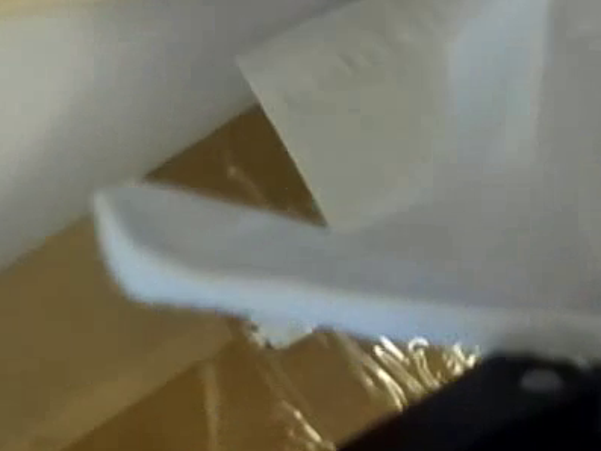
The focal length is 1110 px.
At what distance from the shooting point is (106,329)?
278 millimetres

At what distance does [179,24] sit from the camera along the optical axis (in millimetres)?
291

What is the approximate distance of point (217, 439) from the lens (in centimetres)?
28.3

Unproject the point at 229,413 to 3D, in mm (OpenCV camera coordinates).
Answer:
(-16, 46, 281)

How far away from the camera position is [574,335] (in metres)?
0.14

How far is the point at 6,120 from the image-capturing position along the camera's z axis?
0.30 m

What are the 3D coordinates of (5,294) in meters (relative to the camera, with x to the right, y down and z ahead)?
(-0.069, 0.016, 0.283)

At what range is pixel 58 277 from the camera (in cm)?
28.2

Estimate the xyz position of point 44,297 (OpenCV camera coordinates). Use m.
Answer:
(-0.060, 0.017, 0.282)

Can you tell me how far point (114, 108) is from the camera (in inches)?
11.68

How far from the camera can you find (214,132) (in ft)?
0.92

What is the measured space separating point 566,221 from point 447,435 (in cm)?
6.2

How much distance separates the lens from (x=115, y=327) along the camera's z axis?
27.8cm
